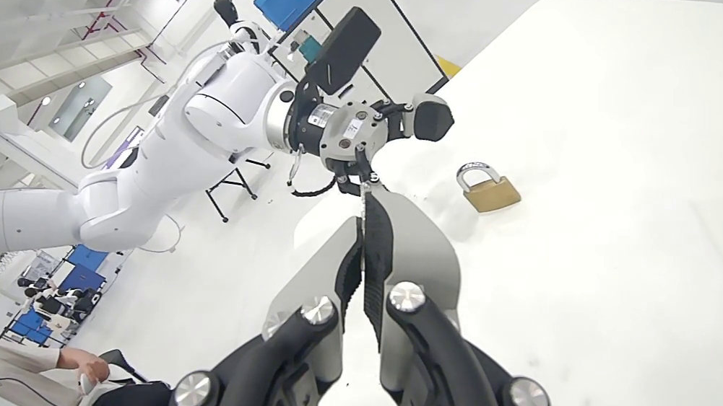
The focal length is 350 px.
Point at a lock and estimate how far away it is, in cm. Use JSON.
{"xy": [488, 190], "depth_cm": 33.0}
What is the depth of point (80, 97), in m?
4.907
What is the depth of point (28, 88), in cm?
403.5
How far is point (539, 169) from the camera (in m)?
0.334
